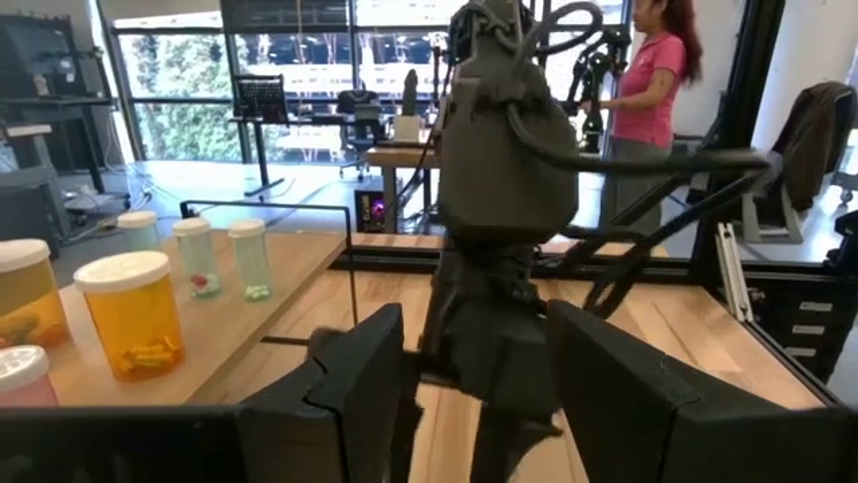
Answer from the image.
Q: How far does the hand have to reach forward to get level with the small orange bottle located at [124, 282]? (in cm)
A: 11.3 centimeters.
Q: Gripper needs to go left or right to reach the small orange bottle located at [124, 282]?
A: Left.
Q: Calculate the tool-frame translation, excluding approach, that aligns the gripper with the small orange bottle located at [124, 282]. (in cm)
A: Left by 17.7 centimeters, then down by 4.2 centimeters.
